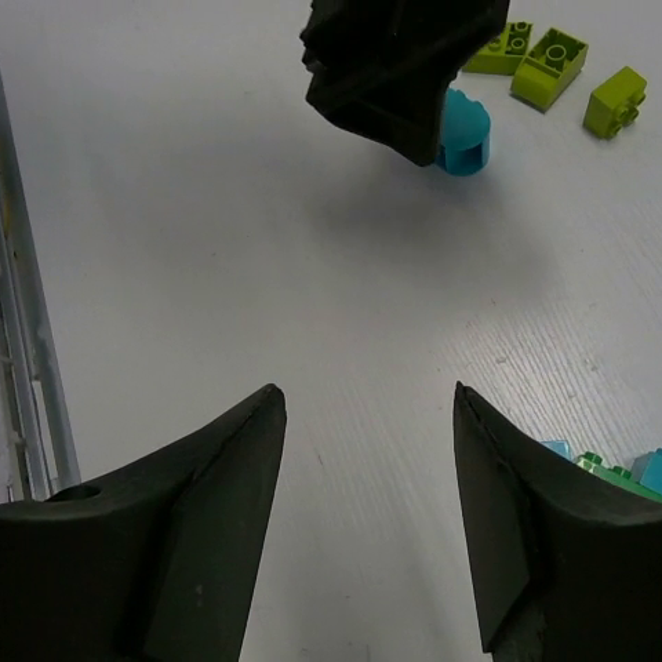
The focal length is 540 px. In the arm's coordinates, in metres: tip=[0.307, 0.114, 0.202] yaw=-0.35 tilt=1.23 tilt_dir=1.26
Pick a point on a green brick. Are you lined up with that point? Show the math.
Green brick: at (498, 58)
Spot straight below the gripper: (418, 470)
Error right in the picture: about 0.064 m
Error up in the picture: about 0.288 m
Picture right, in the arm's axes = (cos(yaw), sin(yaw)) = (cos(-0.35), sin(-0.35)) = (0.939, -0.343)
Picture up, in the arm's axes = (-sin(yaw), cos(yaw)) = (0.343, 0.939)
Move = error right * picture right + error up * picture up = 0.064 * (0.939, -0.343) + 0.288 * (0.343, 0.939) = (0.159, 0.248) m
Goal = tip + move = (0.307, 0.114) + (0.159, 0.248) = (0.466, 0.362) m
Length of the move = sqrt(0.159^2 + 0.248^2) = 0.295 m
Lined up (within 0.02 m)? 0.295 >= 0.02, so no
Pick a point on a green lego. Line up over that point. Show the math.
Green lego: at (615, 102)
Spot straight below the gripper: (418, 470)
Error right in the picture: about 0.134 m
Error up in the picture: about 0.227 m
Picture right, in the arm's axes = (cos(yaw), sin(yaw)) = (cos(-0.35), sin(-0.35)) = (0.939, -0.343)
Picture up, in the arm's axes = (-sin(yaw), cos(yaw)) = (0.343, 0.939)
Move = error right * picture right + error up * picture up = 0.134 * (0.939, -0.343) + 0.227 * (0.343, 0.939) = (0.204, 0.167) m
Goal = tip + move = (0.307, 0.114) + (0.204, 0.167) = (0.511, 0.281) m
Length of the move = sqrt(0.204^2 + 0.167^2) = 0.264 m
Lined up before the move (within 0.02 m)? 0.264 >= 0.02, so no
